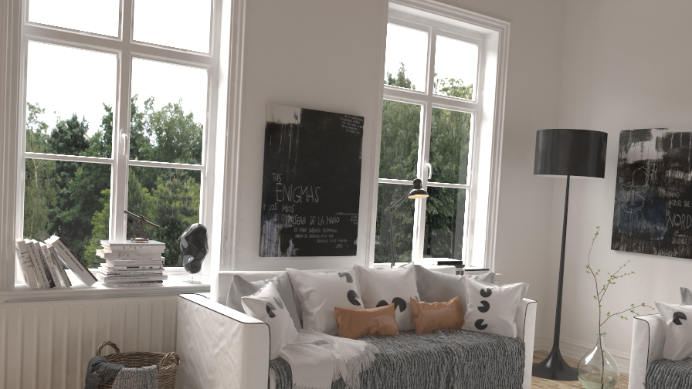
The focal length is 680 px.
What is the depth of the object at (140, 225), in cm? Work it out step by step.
Edge pixels: (124, 210), (159, 228)
Actual size ≈ 21.2 cm
Apparent size = √((159 - 124)² + (228 - 210)²) = 39 px
Distance = focal length · actual size / apparent size = 680 · 21.2 / 39 = 369.6 cm
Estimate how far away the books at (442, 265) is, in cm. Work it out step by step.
Edge pixels: (422, 264), (464, 264)
Actual size ≈ 30.6 cm
Apparent size = 464 - 422 = 42 px
Distance = focal length · actual size / apparent size = 680 · 30.6 / 42 = 495.4 cm
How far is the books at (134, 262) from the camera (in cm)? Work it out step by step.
Edge pixels: (105, 263), (164, 262)
Actual size ≈ 32.1 cm
Apparent size = √((164 - 105)² + (263 - 262)²) = 59 px
Distance = focal length · actual size / apparent size = 680 · 32.1 / 59 = 370.0 cm
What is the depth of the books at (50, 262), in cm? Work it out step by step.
Edge pixels: (42, 242), (59, 287)
Actual size ≈ 24.1 cm
Apparent size = √((59 - 42)² + (287 - 242)²) = 48 px
Distance = focal length · actual size / apparent size = 680 · 24.1 / 48 = 341.4 cm
